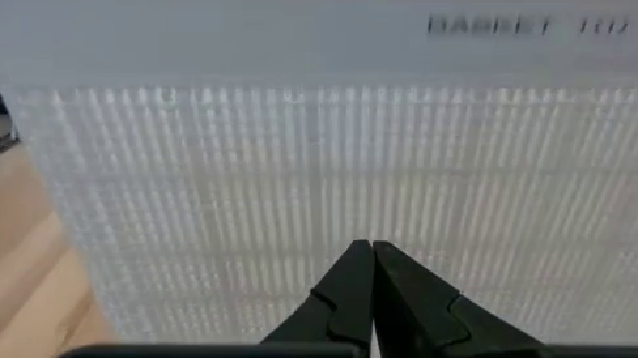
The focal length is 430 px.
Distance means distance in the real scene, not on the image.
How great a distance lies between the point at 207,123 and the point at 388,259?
0.051 metres

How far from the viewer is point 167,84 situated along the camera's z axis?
92mm

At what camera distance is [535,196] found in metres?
0.111

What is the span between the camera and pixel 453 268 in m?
0.126

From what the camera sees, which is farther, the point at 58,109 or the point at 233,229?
the point at 233,229

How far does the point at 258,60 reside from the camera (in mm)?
90

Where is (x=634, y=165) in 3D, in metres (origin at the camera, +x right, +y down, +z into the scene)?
(0.081, -0.004, 0.106)

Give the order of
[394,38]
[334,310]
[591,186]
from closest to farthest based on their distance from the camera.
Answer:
[334,310], [394,38], [591,186]

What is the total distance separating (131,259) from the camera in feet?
0.394

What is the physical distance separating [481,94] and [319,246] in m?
0.058

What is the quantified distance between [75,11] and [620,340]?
194mm

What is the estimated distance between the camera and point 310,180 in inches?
4.22

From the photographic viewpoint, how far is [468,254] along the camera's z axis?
12.2cm

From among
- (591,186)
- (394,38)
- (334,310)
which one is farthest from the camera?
(591,186)

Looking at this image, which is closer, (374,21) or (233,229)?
(374,21)

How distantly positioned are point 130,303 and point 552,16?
13.5cm

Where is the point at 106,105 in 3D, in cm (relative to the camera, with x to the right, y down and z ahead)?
(-4.7, -1.6, 9.5)

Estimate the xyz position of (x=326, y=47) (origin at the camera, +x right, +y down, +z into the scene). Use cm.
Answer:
(0.2, -2.7, 8.8)

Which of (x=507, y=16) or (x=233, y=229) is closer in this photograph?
(x=507, y=16)

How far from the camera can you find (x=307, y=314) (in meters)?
0.066

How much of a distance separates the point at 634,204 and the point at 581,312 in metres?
0.047

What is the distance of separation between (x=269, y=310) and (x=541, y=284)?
0.086 metres

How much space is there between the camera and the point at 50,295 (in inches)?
12.43
